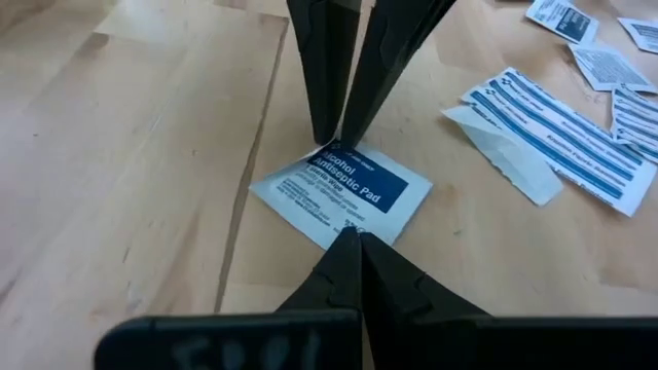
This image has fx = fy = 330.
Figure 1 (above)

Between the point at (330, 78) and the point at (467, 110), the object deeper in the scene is the point at (467, 110).
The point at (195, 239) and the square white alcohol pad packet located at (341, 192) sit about 53 millimetres from each other.
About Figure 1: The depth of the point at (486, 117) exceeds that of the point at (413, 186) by 33 millimetres.
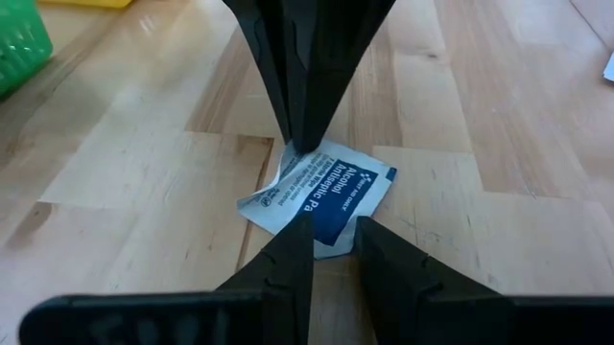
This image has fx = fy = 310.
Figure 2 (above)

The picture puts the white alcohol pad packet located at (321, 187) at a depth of 106 millimetres.
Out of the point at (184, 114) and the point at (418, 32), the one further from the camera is the point at (418, 32).
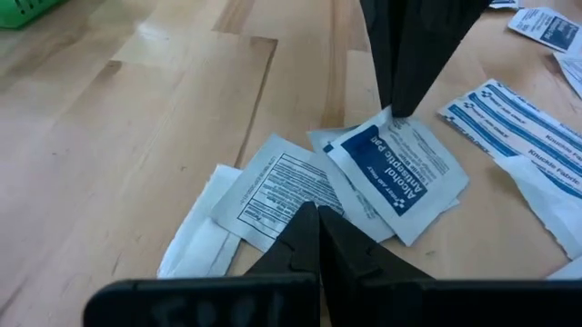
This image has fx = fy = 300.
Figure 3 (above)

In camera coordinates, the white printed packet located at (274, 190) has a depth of 119 millimetres.
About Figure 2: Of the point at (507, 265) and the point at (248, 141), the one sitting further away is the point at (248, 141).
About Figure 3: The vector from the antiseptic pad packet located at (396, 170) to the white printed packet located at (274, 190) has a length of 51 millimetres.
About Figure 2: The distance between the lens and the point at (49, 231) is 94 millimetres.
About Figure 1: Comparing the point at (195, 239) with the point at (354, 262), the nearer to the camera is the point at (354, 262).
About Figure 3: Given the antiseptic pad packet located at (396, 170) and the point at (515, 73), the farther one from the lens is the point at (515, 73).
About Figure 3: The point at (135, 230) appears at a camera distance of 105 millimetres.
